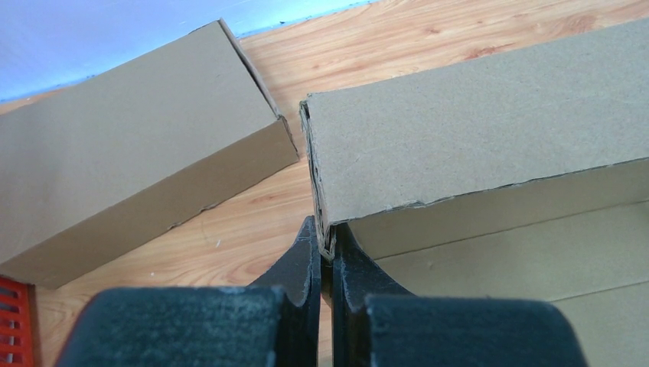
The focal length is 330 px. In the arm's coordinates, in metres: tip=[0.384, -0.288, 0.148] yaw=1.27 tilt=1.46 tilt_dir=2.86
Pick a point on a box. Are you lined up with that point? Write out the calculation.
Box: pixel (478, 156)
Where the gripper would land, going straight down: (327, 225)
Error right in the image ≈ 0.057 m
Error up in the image ≈ 0.000 m
Image right, in the arm's axes = (cos(yaw), sin(yaw)) = (cos(1.27), sin(1.27)) = (0.296, 0.955)
Image up, in the arm's axes = (-sin(yaw), cos(yaw)) = (-0.955, 0.296)
Move = error right × image right + error up × image up = 0.057 × (0.296, 0.955) + 0.000 × (-0.955, 0.296) = (0.017, 0.054) m
Goal = tip + move = (0.384, -0.288) + (0.017, 0.054) = (0.401, -0.234) m
Distance to move = √(0.017² + 0.054²) = 0.057 m
Lined up (within 0.02 m)? 0.057 ≥ 0.02, so no
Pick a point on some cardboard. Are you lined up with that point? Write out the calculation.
Cardboard: pixel (142, 145)
Where the gripper would land, going straight down: (327, 225)
Error right in the image ≈ -0.178 m
Error up in the image ≈ 0.122 m
Image right, in the arm's axes = (cos(yaw), sin(yaw)) = (cos(1.27), sin(1.27)) = (0.296, 0.955)
Image up, in the arm's axes = (-sin(yaw), cos(yaw)) = (-0.955, 0.296)
Move = error right × image right + error up × image up = -0.178 × (0.296, 0.955) + 0.122 × (-0.955, 0.296) = (-0.169, -0.134) m
Goal = tip + move = (0.384, -0.288) + (-0.169, -0.134) = (0.215, -0.422) m
Distance to move = √((-0.169)² + (-0.134)²) = 0.216 m
Lined up (within 0.02 m)? 0.216 ≥ 0.02, so no
